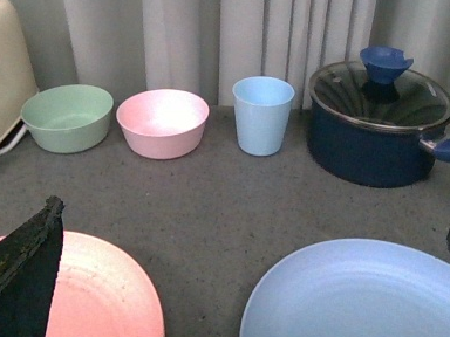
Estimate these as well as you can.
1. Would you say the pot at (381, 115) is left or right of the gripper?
right
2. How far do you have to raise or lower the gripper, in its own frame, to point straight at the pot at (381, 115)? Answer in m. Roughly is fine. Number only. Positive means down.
0.19
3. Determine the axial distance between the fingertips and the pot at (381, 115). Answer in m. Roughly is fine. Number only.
0.37
